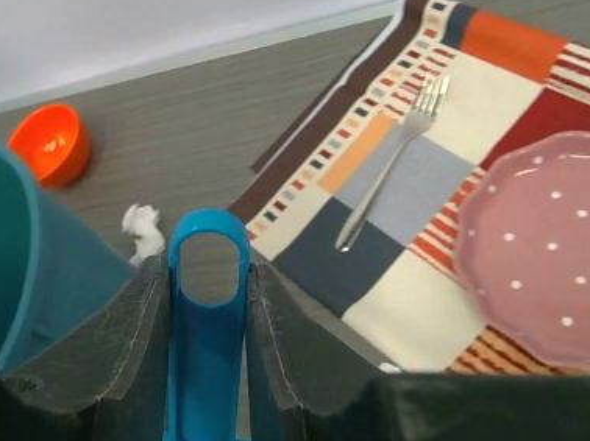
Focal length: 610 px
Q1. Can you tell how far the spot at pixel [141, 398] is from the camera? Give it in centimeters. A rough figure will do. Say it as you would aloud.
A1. seven centimetres

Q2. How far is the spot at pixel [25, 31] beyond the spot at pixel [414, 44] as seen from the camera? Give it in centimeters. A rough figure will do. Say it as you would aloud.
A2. eleven centimetres

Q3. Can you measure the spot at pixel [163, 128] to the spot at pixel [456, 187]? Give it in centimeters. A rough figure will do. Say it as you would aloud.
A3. thirty-five centimetres

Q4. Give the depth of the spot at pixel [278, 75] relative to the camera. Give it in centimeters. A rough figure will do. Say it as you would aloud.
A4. sixty-nine centimetres

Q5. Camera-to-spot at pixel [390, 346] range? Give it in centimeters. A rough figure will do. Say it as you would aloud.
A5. fifty-two centimetres

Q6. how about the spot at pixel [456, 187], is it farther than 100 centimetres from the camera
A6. no

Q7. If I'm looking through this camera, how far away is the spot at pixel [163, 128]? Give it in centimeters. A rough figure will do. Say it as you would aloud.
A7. seventy-two centimetres

